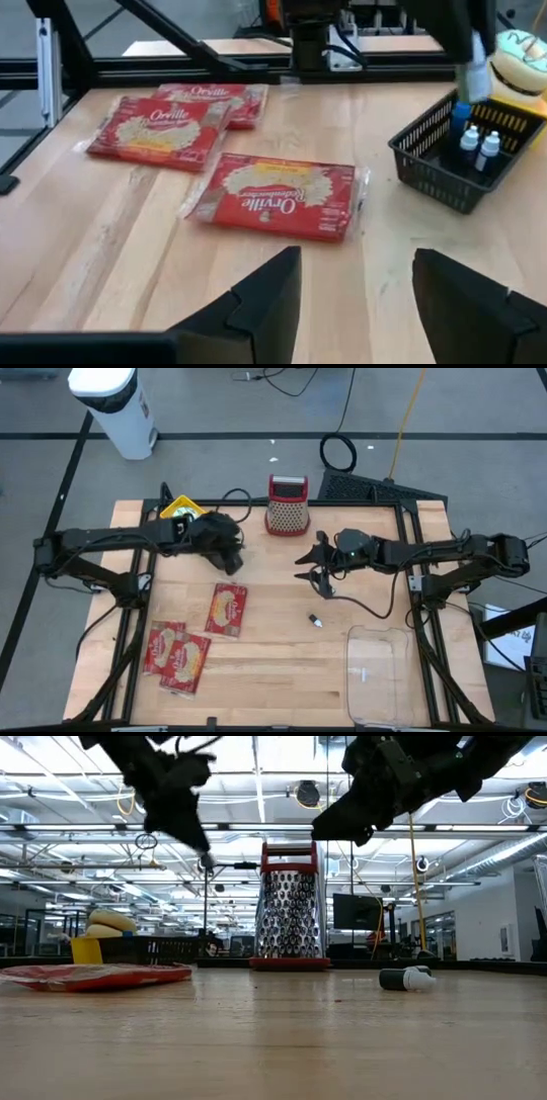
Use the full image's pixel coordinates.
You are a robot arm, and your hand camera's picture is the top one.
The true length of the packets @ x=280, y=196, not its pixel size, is 17 centimetres.
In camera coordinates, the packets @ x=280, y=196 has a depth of 36 centimetres.
